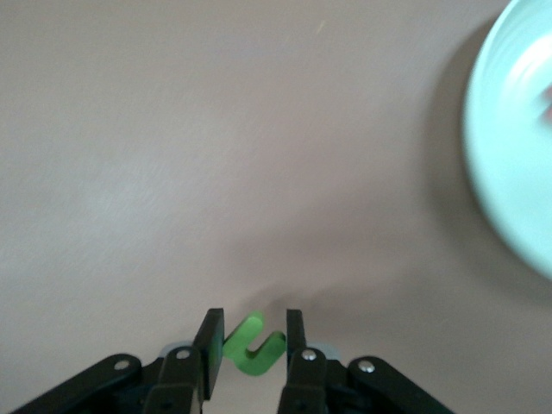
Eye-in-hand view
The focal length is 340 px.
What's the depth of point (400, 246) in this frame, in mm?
208 mm.
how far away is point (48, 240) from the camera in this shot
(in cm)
20.5 cm.
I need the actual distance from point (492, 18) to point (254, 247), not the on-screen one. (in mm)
208 mm.
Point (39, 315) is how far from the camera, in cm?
20.5 cm.
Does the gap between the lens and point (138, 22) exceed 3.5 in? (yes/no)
Yes.
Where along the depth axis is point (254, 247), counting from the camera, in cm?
20.7 cm.
